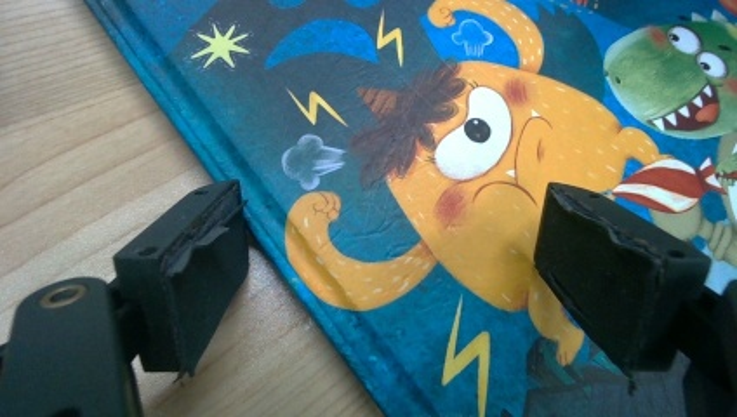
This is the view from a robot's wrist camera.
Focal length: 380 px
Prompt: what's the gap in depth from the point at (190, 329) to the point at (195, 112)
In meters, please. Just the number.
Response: 0.037

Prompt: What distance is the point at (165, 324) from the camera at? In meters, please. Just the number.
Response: 0.061

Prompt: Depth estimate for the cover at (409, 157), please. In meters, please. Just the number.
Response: 0.107

